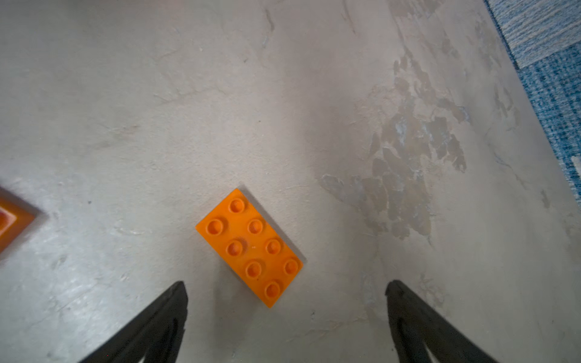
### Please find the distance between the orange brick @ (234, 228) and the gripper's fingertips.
About 4.8 cm.

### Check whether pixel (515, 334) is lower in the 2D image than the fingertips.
Yes.

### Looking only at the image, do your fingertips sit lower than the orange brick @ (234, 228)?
Yes.

